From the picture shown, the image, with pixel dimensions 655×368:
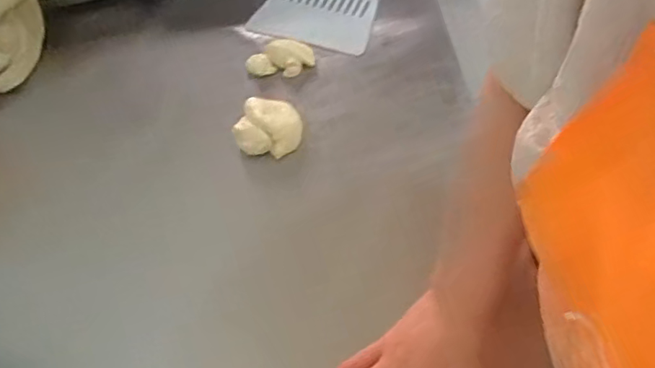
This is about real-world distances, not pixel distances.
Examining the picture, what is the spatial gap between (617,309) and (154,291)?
697 mm

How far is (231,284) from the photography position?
0.817 m

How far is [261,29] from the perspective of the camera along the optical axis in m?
0.730

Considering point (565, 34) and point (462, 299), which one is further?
point (462, 299)

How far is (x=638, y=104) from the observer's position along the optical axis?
20.1cm

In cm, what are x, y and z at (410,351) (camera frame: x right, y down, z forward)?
(7.5, 15.2, 47.0)

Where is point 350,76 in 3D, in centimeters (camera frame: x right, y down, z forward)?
(3.1, -13.6, 68.8)

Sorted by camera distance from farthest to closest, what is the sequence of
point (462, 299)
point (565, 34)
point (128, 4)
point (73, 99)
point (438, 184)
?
1. point (128, 4)
2. point (73, 99)
3. point (438, 184)
4. point (462, 299)
5. point (565, 34)

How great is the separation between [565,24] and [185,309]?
27.62 inches

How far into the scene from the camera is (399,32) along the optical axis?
69.9cm

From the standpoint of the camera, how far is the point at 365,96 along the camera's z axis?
66.9 cm

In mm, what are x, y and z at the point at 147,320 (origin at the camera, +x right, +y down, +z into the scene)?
(-260, 201, 798)

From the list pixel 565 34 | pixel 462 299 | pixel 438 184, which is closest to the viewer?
pixel 565 34

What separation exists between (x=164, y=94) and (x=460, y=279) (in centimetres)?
43.5

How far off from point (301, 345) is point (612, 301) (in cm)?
66.5

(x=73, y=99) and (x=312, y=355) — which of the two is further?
(x=312, y=355)

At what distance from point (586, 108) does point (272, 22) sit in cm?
57.6

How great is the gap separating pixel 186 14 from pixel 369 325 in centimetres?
55.0

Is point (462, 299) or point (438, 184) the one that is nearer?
point (462, 299)

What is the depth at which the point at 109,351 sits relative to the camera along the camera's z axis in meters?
0.793

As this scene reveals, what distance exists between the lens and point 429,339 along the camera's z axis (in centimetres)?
46.5

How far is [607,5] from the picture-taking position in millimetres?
206

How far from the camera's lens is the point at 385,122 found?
0.648 m
